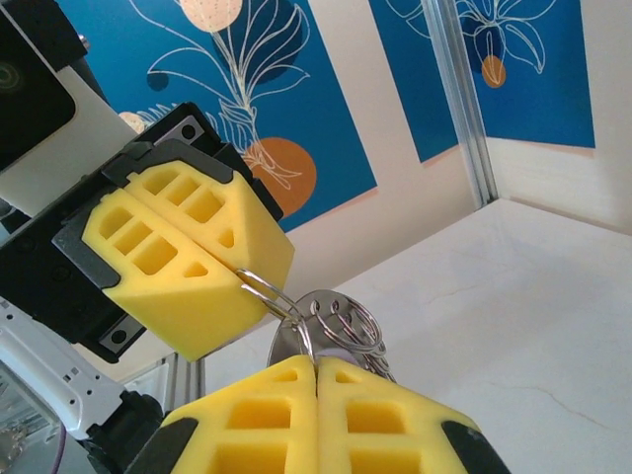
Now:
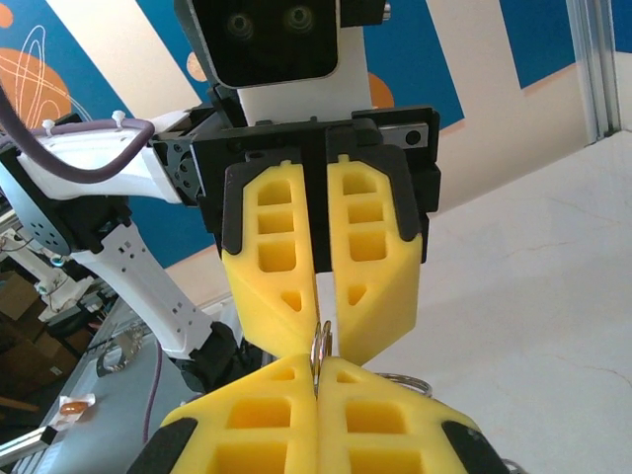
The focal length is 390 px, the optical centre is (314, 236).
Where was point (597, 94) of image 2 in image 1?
[478, 169]
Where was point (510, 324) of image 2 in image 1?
[442, 361]
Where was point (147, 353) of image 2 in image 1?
[31, 456]
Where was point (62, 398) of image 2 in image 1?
out of view
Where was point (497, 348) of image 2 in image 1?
[435, 384]
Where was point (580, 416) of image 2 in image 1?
[519, 432]
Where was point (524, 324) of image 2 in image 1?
[455, 359]
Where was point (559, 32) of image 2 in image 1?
[444, 120]
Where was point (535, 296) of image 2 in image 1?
[460, 333]
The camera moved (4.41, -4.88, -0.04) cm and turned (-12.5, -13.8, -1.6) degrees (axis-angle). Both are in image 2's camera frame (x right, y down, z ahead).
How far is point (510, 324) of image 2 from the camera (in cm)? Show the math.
Match in image 1: (442, 361)
Lens distortion: small
Corrected for the turn = (442, 361) rotated by (12.5, 13.8, 1.6) degrees = (545, 285)
Shift in y = 285 - 324 = -39 px
Pixels from centre = 285 - 236 = 49 px
Depth = (focal length × move down - pixels from centre × move ahead) / shift = (390 × (-4.88) - 49 × (-0.04)) / (-39) = (-1903.2 - (-1.96)) / (-39) = -1901.24 / (-39) = 48.7 cm
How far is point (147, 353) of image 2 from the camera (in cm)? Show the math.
Match in image 1: (31, 456)
Lens distortion: small
Corrected for the turn = (31, 456) rotated by (12.5, 13.8, 1.6) degrees = (168, 331)
Shift in y = 331 - 353 = -22 px
Pixels from centre = 331 - 236 = 95 px
Depth = (focal length × move down - pixels from centre × move ahead) / shift = (390 × (-4.88) - 95 × (-0.04)) / (-22) = (-1903.2 - (-3.8)) / (-22) = -1899.4 / (-22) = 86.3 cm
